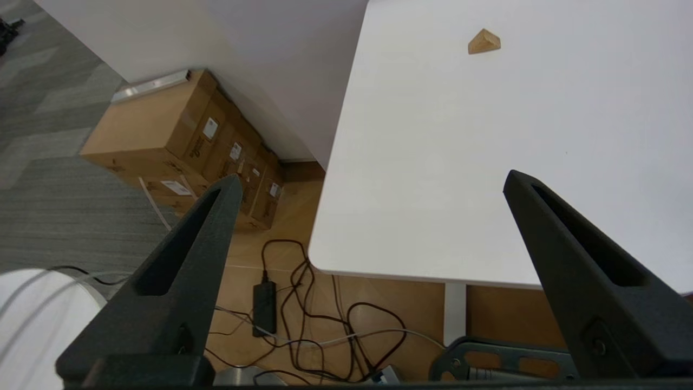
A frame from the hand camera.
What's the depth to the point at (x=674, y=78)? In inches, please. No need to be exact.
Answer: Roughly 16 in.
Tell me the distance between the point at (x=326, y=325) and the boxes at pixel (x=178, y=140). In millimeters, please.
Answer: The distance is about 762 mm.
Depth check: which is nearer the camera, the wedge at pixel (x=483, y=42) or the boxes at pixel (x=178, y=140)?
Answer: The wedge sits closer.
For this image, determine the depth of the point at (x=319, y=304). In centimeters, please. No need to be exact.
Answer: About 126 cm from the camera.
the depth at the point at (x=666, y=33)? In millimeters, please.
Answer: 451 mm from the camera.
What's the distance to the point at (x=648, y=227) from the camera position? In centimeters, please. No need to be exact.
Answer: 35 cm, roughly.
